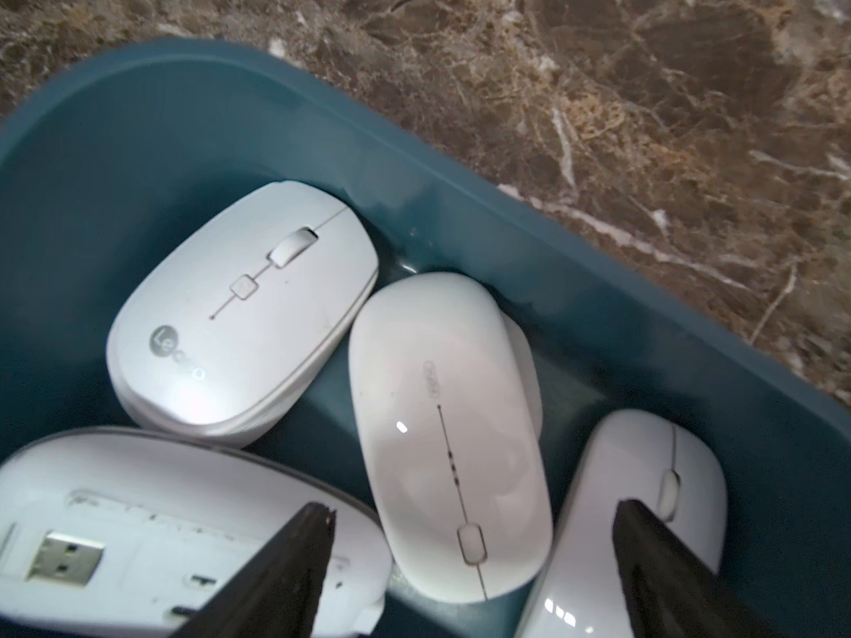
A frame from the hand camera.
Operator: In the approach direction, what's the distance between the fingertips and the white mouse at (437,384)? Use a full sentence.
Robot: Along the gripper's pointing direction, the white mouse at (437,384) lies ahead of the fingertips by 0.030 meters.
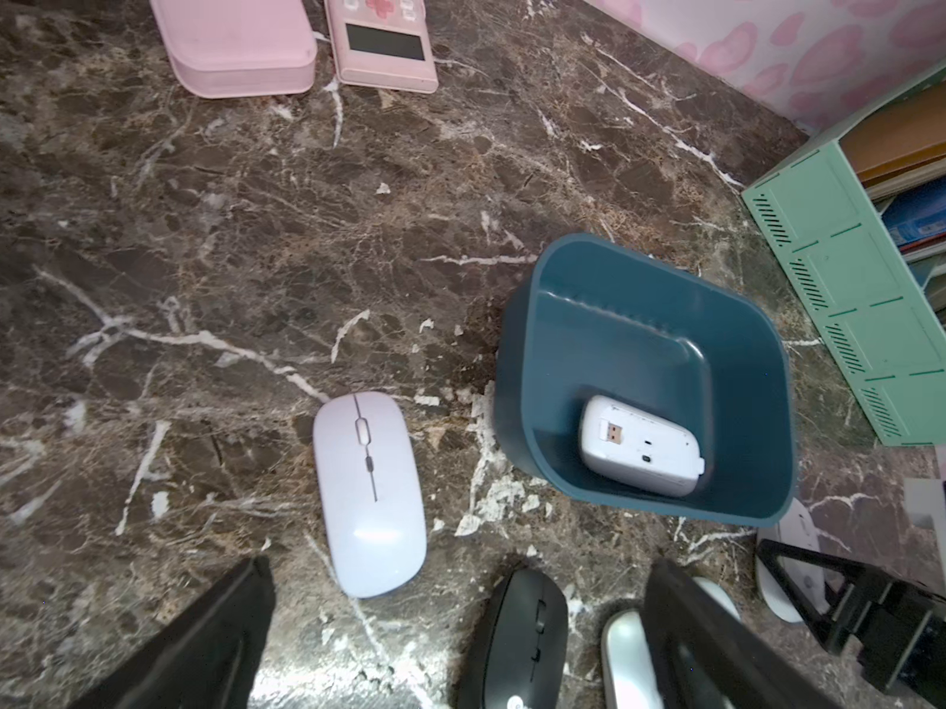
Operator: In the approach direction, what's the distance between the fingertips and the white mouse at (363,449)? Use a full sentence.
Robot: Along the gripper's pointing direction, the white mouse at (363,449) lies ahead of the fingertips by 0.122 meters.
